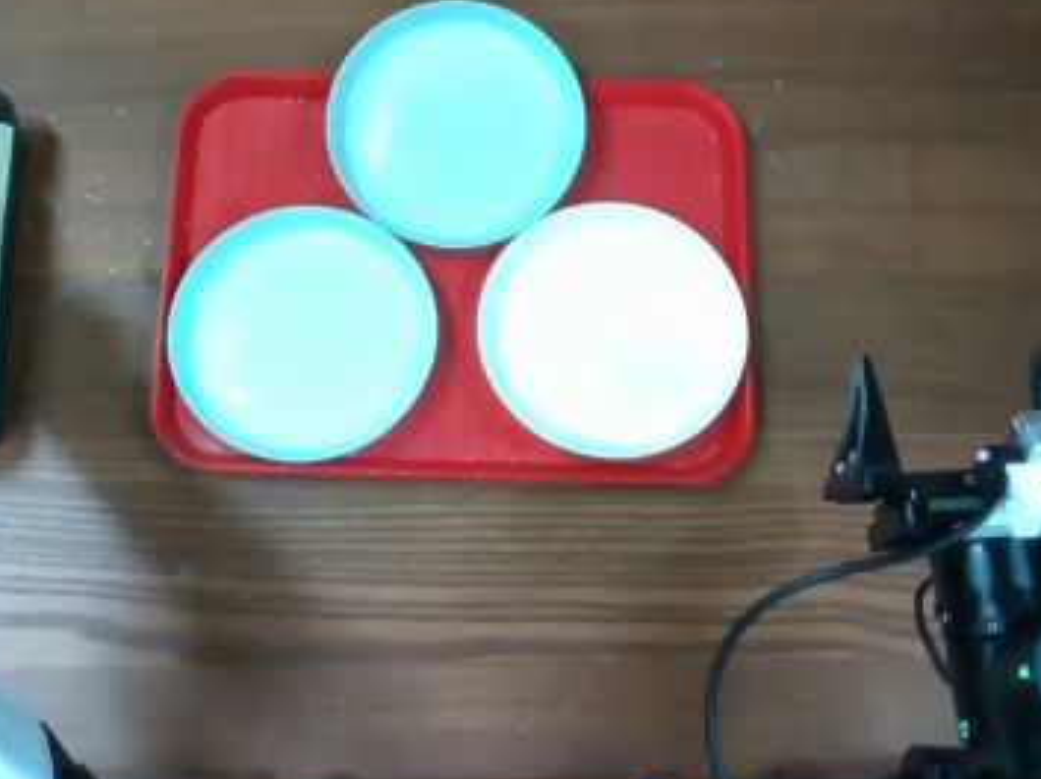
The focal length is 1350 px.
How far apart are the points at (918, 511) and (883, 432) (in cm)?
4.6
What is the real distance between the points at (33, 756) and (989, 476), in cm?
50.4
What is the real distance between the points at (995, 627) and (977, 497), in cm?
6.4
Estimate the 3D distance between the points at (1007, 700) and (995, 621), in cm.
5.1
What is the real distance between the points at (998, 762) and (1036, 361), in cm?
22.9
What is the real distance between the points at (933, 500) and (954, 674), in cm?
8.9
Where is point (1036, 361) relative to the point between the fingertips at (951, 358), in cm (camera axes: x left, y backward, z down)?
-4.8, -0.1, 0.2
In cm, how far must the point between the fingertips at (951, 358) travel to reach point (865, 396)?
6.3
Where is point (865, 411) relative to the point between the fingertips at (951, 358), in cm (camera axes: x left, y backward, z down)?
5.7, 3.1, 2.8
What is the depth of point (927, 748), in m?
0.717
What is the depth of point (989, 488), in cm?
68.2
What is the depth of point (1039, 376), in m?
0.742
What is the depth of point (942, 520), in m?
0.679
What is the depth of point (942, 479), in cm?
68.4
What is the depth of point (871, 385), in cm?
72.2
